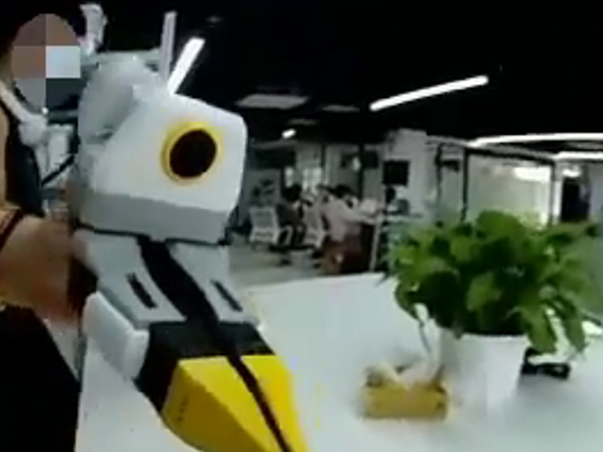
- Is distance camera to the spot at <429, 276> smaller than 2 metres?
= yes
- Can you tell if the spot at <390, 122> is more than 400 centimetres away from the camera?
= yes
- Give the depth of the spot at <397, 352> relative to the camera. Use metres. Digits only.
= 1.030
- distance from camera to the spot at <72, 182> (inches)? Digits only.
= 8.6
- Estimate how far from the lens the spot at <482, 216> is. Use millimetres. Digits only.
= 715
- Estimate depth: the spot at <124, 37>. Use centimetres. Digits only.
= 393.6
